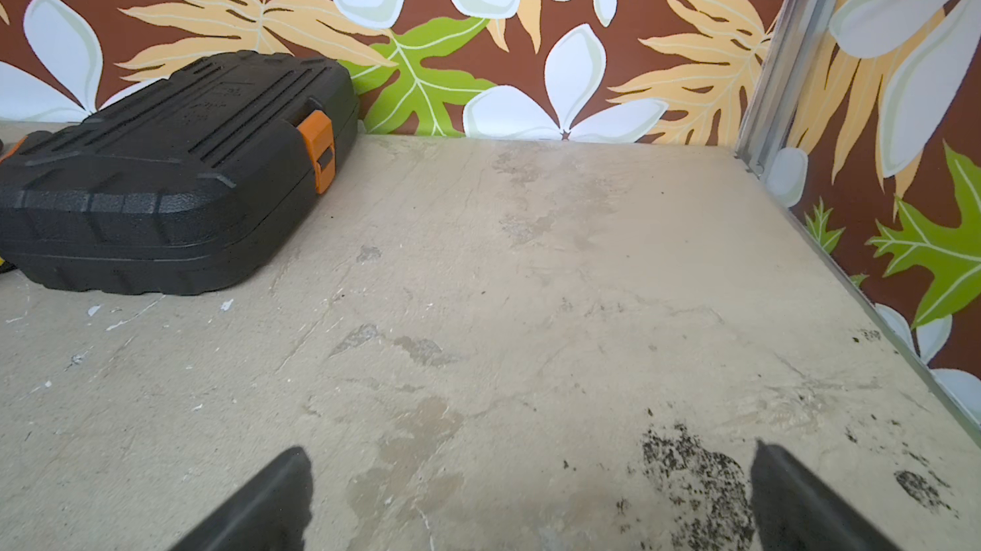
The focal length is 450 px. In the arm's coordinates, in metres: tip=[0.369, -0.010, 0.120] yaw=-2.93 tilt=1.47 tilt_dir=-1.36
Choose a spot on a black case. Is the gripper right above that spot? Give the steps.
Black case: pixel (173, 180)
Going straight down, the gripper lands: below the picture
Offset right in the picture ≈ -0.198 m
Offset up in the picture ≈ 0.164 m
Picture right, in the arm's axes = (cos(yaw), sin(yaw)) = (cos(-2.93), sin(-2.93)) = (-0.978, -0.210)
Picture up, in the arm's axes = (-sin(yaw), cos(yaw)) = (0.210, -0.978)
Move = offset right · picture right + offset up · picture up = -0.198 · (-0.978, -0.210) + 0.164 · (0.210, -0.978) = (0.228, -0.119) m
Goal = tip + move = (0.369, -0.010) + (0.228, -0.119) = (0.597, -0.129) m
Length of the move = √(0.228² + (-0.119)²) = 0.257 m
Lined up (within 0.02 m)? 0.257 ≥ 0.02, so no
